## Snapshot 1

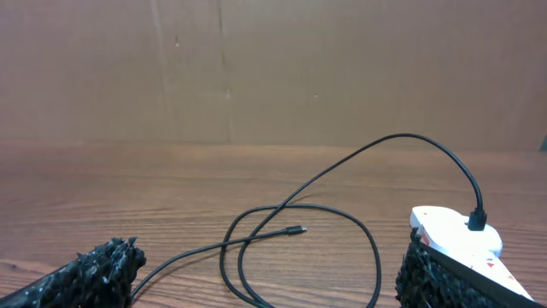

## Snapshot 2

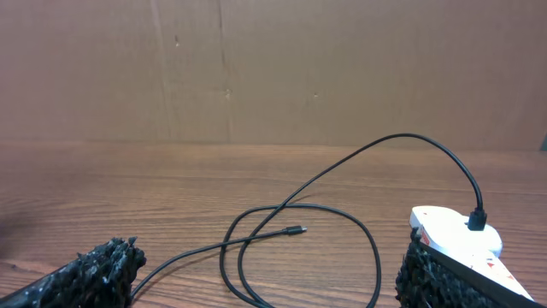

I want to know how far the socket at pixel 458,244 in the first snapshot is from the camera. Approx. 10.8 inches.
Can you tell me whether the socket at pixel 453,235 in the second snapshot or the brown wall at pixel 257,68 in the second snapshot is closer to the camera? The socket.
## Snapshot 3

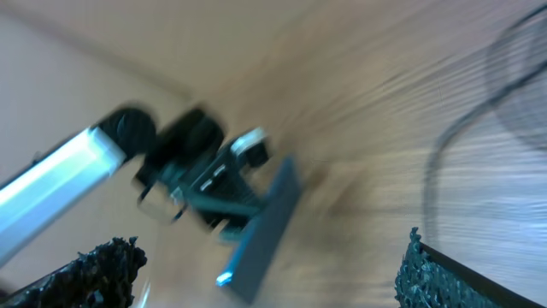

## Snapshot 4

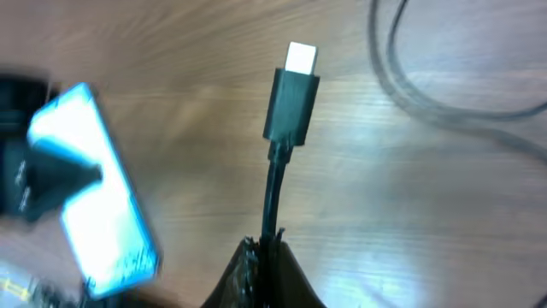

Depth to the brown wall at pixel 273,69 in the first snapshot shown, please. Approx. 22.7 inches.
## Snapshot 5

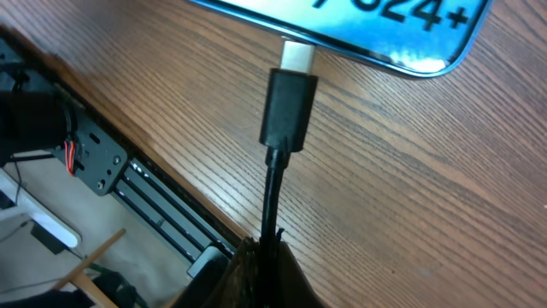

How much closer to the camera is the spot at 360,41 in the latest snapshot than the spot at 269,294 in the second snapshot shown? 8.9 inches.
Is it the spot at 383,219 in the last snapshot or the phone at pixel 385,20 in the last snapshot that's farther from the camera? The spot at 383,219 in the last snapshot.
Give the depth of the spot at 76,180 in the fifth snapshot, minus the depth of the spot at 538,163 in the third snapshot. 47.1 inches.
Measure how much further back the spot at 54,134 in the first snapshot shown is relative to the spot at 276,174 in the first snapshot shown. Approx. 7.6 inches.
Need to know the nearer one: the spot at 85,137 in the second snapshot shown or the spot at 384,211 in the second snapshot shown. The spot at 384,211 in the second snapshot shown.
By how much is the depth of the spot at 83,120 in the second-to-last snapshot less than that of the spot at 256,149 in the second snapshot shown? 16.1 inches.
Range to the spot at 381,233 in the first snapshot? Approx. 14.3 inches.
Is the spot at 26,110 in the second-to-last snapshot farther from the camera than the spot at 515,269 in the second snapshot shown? Nope.
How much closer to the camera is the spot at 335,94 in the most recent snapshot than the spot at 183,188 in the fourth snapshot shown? 6.7 inches.
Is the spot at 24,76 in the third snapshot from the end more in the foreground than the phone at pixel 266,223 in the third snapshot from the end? Nope.
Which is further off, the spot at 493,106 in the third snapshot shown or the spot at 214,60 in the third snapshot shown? The spot at 214,60 in the third snapshot shown.
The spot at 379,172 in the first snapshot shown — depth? Approx. 20.1 inches.
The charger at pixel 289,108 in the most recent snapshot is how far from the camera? Approx. 3.2 inches.
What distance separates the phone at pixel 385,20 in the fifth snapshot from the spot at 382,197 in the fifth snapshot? Approx. 9.4 inches.
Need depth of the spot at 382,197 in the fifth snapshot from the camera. Approx. 10.8 inches.
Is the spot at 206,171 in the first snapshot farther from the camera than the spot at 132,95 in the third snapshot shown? Nope.
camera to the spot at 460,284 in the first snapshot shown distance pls Approx. 2.7 inches.
